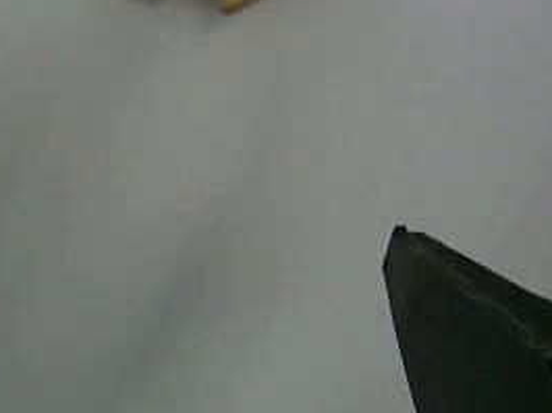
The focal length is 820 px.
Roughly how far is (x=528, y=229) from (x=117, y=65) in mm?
164

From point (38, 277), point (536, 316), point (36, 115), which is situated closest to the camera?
point (536, 316)

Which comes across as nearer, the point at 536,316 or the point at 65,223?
the point at 536,316

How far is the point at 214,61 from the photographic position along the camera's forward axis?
0.877 feet

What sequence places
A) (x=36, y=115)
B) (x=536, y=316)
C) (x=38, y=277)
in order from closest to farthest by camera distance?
(x=536, y=316) → (x=36, y=115) → (x=38, y=277)

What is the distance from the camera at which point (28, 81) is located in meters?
0.26

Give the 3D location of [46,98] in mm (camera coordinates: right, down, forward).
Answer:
(-76, -36, 260)

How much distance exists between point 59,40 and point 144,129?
41 millimetres

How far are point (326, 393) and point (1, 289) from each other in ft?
0.43

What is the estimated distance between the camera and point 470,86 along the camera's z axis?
289mm

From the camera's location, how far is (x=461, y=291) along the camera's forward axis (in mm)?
118

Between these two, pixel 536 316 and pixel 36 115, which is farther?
pixel 36 115

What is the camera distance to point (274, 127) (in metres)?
0.28

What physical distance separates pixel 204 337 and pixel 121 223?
56 mm

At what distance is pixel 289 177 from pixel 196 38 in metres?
0.06

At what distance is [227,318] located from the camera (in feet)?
1.00

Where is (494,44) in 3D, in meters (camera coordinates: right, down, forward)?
(0.074, -0.056, 0.286)

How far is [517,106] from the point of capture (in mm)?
296

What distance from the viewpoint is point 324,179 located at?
29.2 cm

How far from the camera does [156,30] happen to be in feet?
0.85

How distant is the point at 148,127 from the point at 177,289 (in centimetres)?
6.2

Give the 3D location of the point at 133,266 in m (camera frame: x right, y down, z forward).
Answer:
(-0.051, 0.021, 0.289)
